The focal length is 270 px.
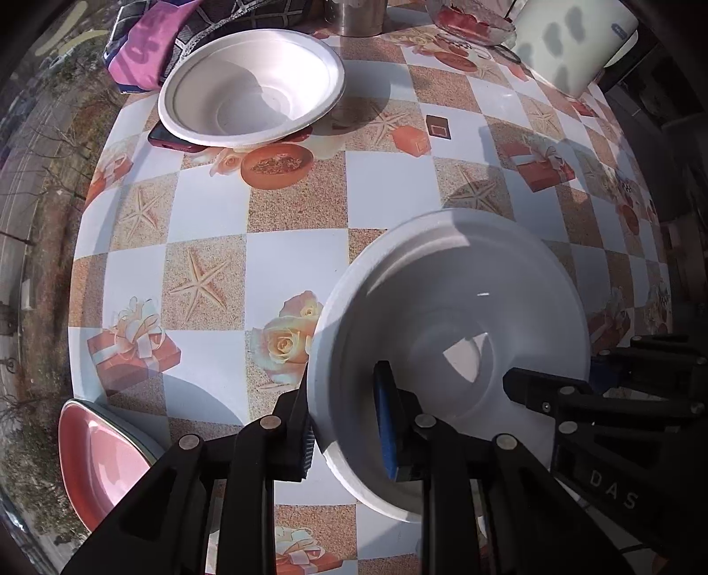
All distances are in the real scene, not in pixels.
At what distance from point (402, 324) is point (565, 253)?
17.8 centimetres

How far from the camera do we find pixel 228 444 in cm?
7.2

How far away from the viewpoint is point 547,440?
95mm

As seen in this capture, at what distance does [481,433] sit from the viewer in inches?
4.79

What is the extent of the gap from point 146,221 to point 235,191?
3.17 inches

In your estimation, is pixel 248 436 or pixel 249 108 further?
pixel 249 108

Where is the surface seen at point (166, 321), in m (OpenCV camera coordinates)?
(-0.125, 0.014, 0.158)

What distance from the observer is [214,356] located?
158 millimetres

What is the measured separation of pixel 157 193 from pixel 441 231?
0.686 ft

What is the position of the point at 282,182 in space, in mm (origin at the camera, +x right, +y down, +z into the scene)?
(-45, -82, 172)

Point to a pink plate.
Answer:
(98,456)

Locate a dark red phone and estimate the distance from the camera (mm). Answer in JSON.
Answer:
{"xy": [166, 140], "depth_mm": 163}

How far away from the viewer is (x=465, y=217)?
10.0 centimetres

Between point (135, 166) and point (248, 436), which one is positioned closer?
point (248, 436)

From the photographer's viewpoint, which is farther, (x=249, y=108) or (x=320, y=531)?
(x=249, y=108)

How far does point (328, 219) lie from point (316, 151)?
0.06 meters

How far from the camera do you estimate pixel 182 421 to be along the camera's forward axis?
0.15m

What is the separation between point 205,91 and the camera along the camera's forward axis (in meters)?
0.15

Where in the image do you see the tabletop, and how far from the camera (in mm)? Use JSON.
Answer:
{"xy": [301, 261], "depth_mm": 167}

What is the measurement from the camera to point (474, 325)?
0.13 metres

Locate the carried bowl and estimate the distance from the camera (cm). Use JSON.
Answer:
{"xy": [465, 318], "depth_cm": 13.5}
